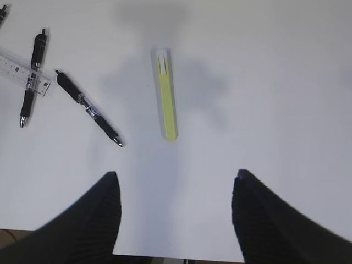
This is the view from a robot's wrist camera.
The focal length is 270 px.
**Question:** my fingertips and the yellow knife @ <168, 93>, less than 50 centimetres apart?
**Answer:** yes

